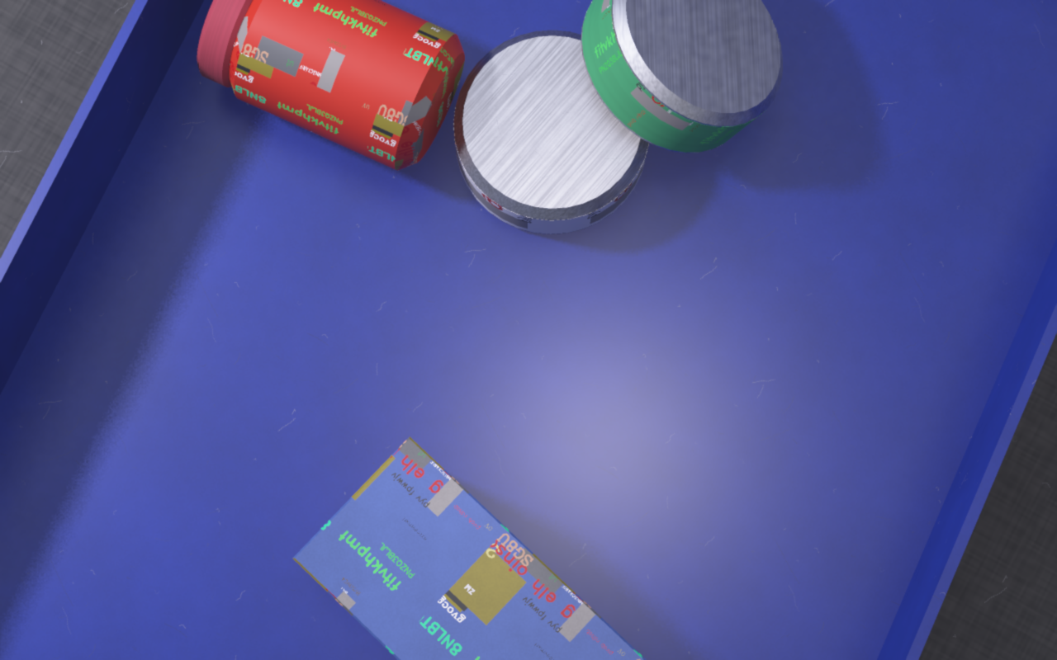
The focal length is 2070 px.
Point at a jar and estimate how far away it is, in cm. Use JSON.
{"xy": [338, 70], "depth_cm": 86.5}
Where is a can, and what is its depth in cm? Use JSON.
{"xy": [542, 137], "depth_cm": 88.8}
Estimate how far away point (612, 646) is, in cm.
81.0
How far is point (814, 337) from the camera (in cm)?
90.8
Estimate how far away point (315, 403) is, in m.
0.901
